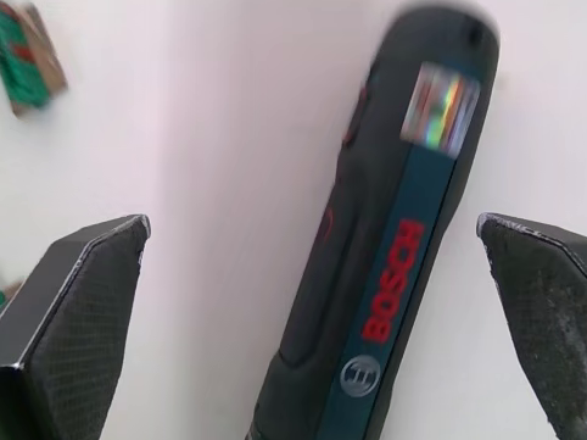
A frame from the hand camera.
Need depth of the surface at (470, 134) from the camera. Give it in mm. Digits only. 125
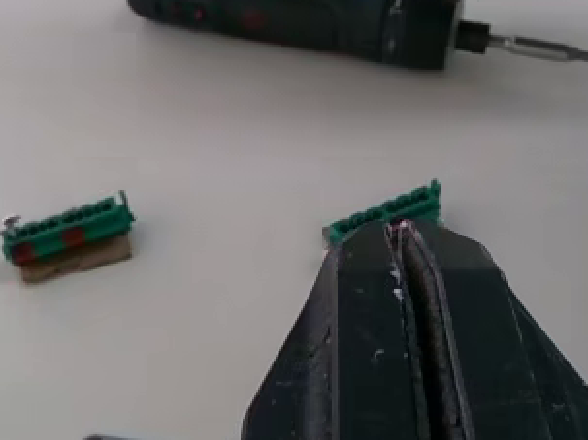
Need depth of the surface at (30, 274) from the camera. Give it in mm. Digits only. 287
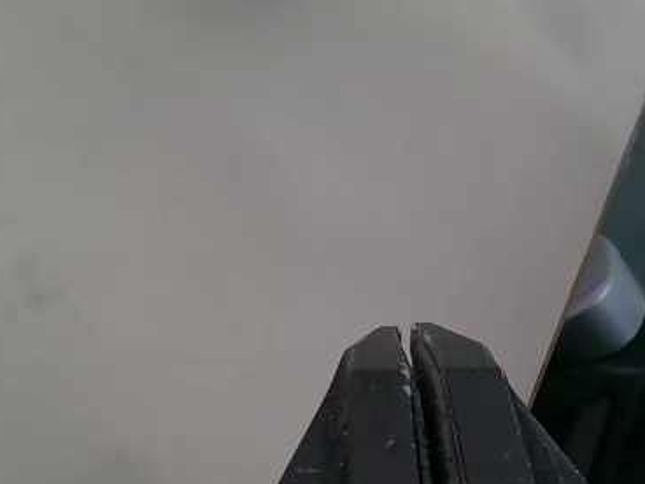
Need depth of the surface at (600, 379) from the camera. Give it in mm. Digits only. 337
